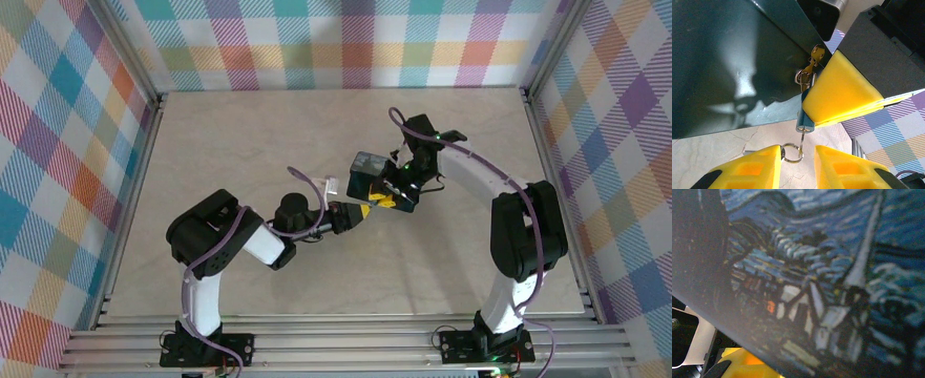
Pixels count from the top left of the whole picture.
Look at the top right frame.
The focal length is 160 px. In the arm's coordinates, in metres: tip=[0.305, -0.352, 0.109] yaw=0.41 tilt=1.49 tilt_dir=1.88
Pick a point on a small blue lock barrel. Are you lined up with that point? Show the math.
Small blue lock barrel: at (805, 121)
Spot straight below the gripper: (797, 153)
Gap right in the image ≈ -0.012 m (as if seen from straight overhead; perspective puts the point's pixel right of the landing spot)
Gap up in the image ≈ 0.008 m
Image right, in the arm's axes = (cos(yaw), sin(yaw)) = (cos(0.41), sin(0.41)) = (0.917, 0.399)
Image up, in the arm's axes = (-sin(yaw), cos(yaw)) = (-0.399, 0.917)
Move = gap right × image right + gap up × image up = -0.012 × (0.917, 0.399) + 0.008 × (-0.399, 0.917) = (-0.014, 0.003) m
Goal = tip + move = (0.305, -0.352) + (-0.014, 0.003) = (0.291, -0.349) m
Distance to move = √((-0.014)² + 0.003²) = 0.014 m
Lined up (within 0.02 m)? 0.014 < 0.02, so yes
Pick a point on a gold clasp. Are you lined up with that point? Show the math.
Gold clasp: at (817, 52)
Spot straight below the gripper: (797, 153)
Gap right in the image ≈ -0.030 m (as if seen from straight overhead; perspective puts the point's pixel right of the landing spot)
Gap up in the image ≈ 0.042 m
Image right, in the arm's axes = (cos(yaw), sin(yaw)) = (cos(0.41), sin(0.41)) = (0.917, 0.399)
Image up, in the arm's axes = (-sin(yaw), cos(yaw)) = (-0.399, 0.917)
Move = gap right × image right + gap up × image up = -0.030 × (0.917, 0.399) + 0.042 × (-0.399, 0.917) = (-0.044, 0.027) m
Goal = tip + move = (0.305, -0.352) + (-0.044, 0.027) = (0.261, -0.325) m
Distance to move = √((-0.044)² + 0.027²) = 0.052 m
Lined up (within 0.02 m)? 0.052 ≥ 0.02, so no
